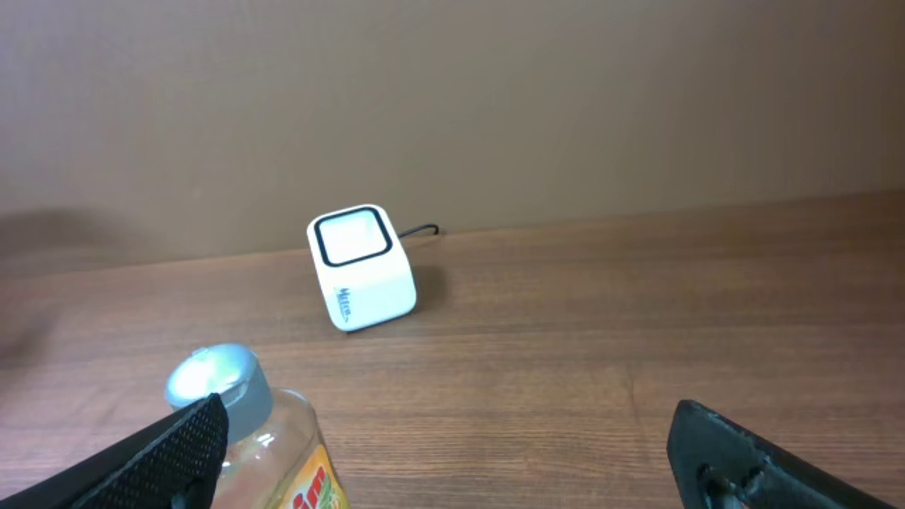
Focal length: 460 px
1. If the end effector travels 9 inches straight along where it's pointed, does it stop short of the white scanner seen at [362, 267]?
yes
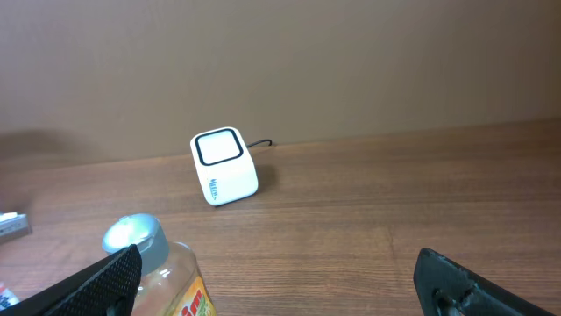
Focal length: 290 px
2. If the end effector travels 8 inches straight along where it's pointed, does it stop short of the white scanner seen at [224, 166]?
yes
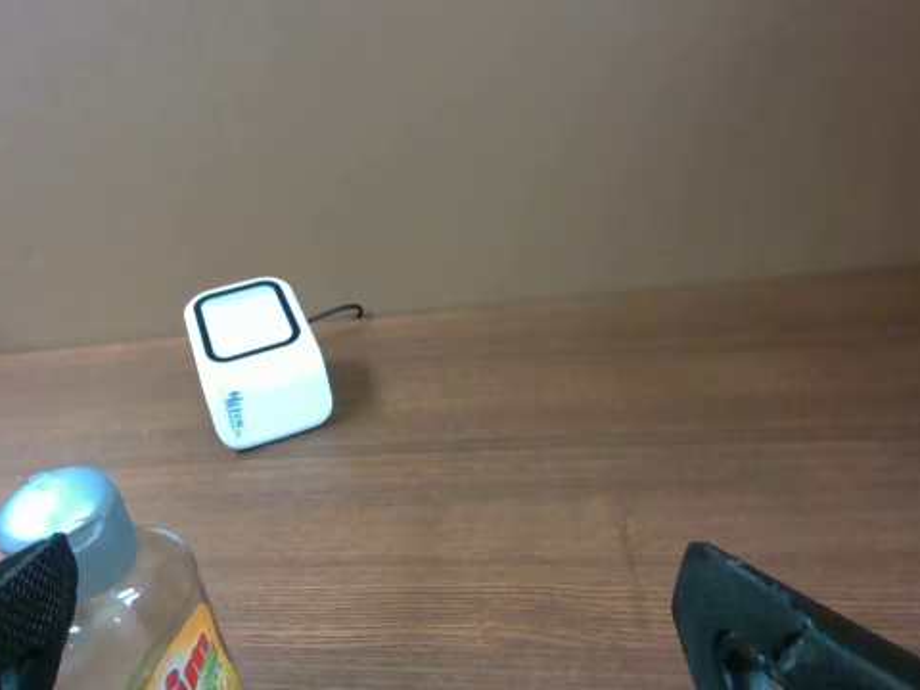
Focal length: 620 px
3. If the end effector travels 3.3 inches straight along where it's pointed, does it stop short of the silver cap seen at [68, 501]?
no
